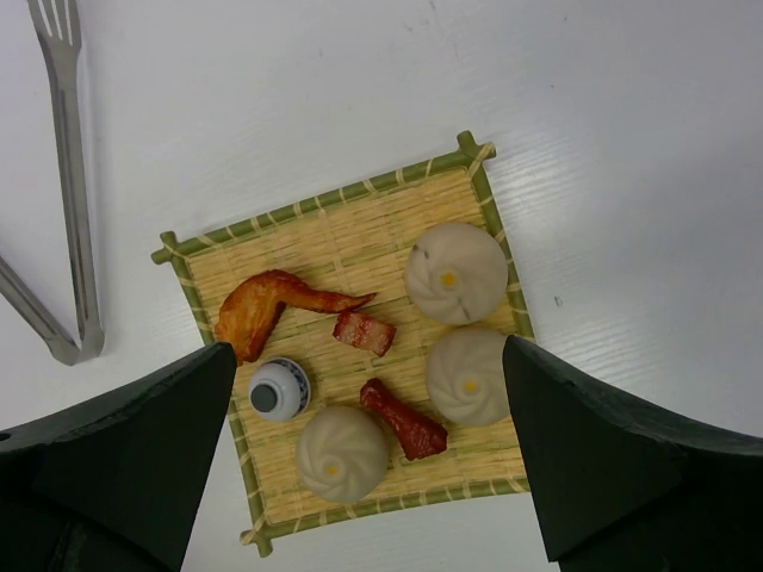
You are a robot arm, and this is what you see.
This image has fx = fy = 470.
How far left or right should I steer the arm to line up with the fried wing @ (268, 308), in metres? left 0.066 metres
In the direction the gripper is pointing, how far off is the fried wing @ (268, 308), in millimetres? approx. 100 millimetres
